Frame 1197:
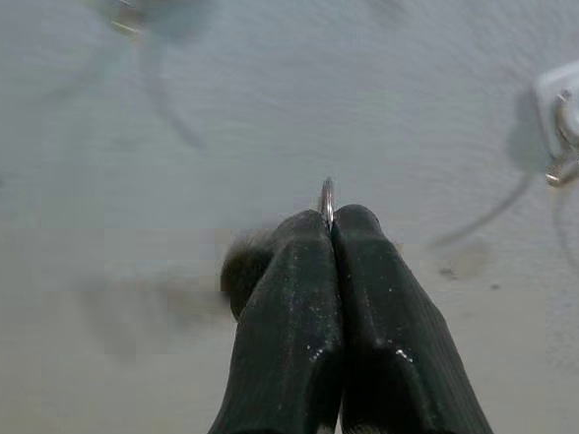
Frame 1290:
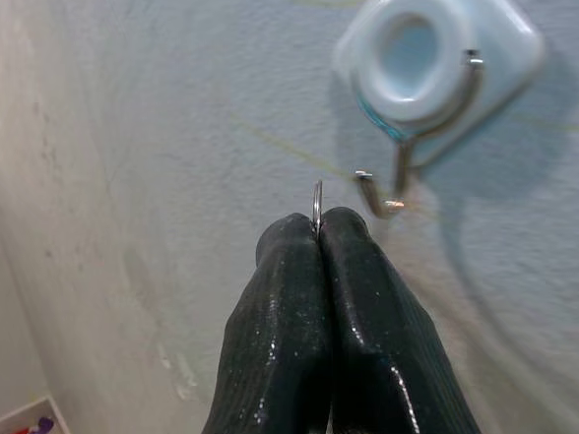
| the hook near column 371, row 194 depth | 117 mm. |
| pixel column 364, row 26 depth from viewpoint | 99 mm. |
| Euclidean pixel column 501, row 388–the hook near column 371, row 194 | 62 mm. |
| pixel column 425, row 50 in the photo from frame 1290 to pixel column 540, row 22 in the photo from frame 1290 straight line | 22 mm. |
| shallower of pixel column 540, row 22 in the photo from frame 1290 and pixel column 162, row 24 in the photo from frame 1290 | Pixel column 540, row 22 in the photo from frame 1290. |
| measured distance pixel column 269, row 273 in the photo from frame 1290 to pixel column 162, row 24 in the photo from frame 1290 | 160 mm. |
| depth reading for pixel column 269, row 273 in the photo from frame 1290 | 71 mm. |
